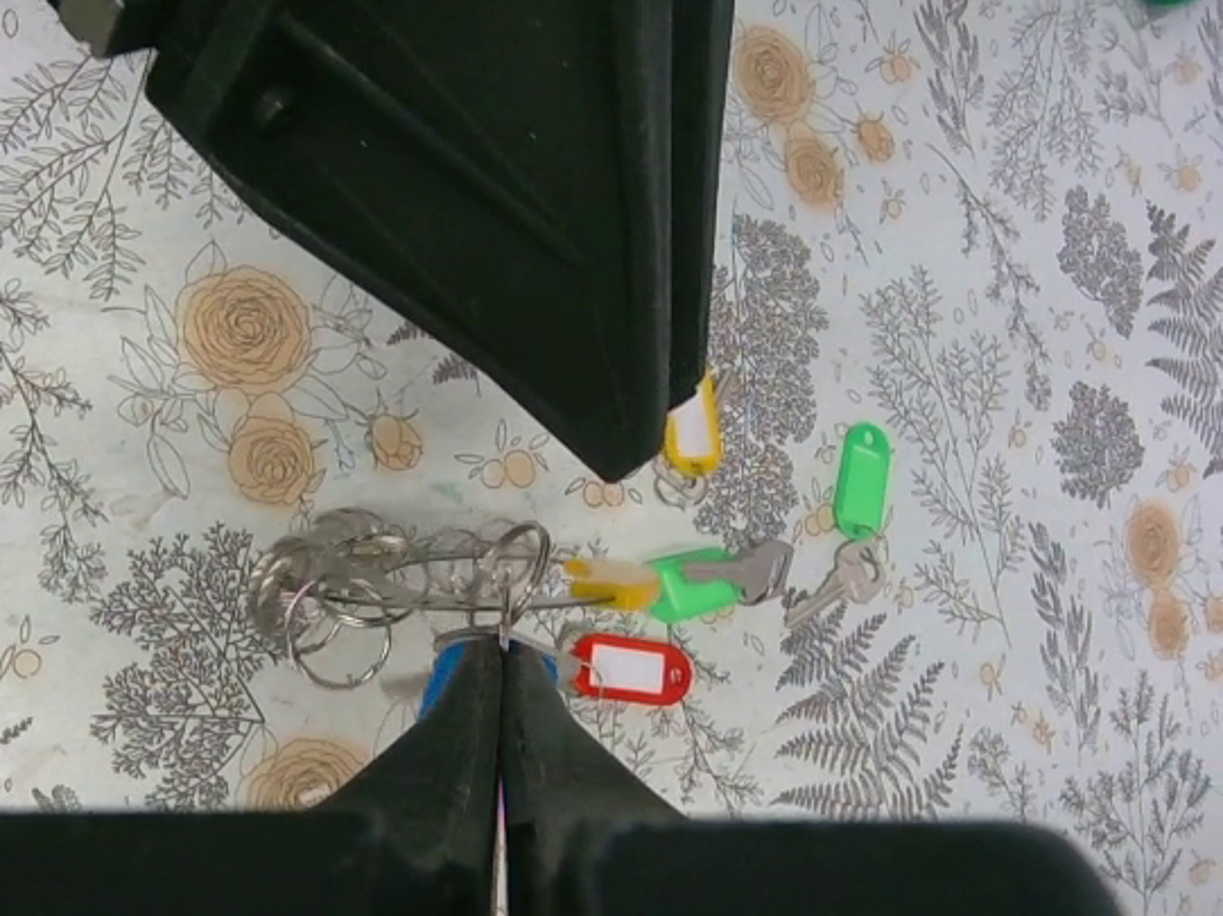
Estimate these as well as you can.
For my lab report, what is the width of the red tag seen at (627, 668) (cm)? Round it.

2

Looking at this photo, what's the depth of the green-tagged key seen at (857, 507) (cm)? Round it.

35

